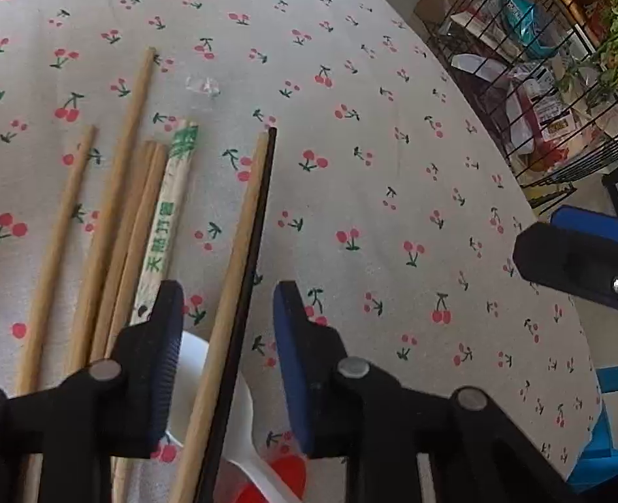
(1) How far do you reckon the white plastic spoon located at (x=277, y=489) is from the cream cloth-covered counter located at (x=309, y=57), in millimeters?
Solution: about 235 mm
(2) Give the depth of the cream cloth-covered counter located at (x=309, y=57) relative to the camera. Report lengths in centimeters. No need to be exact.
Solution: about 23 cm
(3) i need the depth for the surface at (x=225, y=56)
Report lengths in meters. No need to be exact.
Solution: about 0.20 m
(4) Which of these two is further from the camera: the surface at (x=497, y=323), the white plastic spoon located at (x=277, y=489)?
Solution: the surface at (x=497, y=323)
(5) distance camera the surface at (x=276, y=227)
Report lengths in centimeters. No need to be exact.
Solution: about 18 cm
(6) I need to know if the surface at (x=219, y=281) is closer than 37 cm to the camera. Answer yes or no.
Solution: yes
